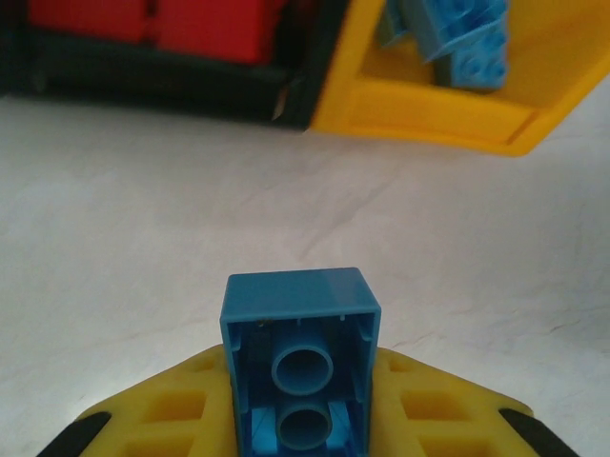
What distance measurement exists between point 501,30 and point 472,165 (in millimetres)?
72

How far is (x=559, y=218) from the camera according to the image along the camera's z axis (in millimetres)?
244

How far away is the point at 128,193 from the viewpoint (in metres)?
0.179

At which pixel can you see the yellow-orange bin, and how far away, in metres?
(429, 105), 0.166 metres

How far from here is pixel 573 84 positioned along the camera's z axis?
0.165m

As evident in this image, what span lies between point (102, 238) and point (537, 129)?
0.217 m

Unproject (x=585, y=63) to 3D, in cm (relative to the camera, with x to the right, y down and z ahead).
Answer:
(12.4, -7.2, 16.1)

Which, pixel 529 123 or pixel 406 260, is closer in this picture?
pixel 529 123

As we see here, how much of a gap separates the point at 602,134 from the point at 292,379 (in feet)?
0.918

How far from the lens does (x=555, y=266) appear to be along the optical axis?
0.246m

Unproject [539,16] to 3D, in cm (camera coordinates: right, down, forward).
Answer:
(11.8, -10.5, 18.3)

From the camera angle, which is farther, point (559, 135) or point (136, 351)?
point (559, 135)

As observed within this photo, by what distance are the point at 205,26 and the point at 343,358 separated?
12.8cm

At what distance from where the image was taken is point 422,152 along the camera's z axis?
0.216 metres

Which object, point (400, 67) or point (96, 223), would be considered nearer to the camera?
point (96, 223)

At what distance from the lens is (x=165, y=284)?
0.187m

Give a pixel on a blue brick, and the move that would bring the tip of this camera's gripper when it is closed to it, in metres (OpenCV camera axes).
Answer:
[300, 367], offset (-0.001, -0.005, -0.011)

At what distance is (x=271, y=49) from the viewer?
6.28 inches

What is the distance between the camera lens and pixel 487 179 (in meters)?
0.228
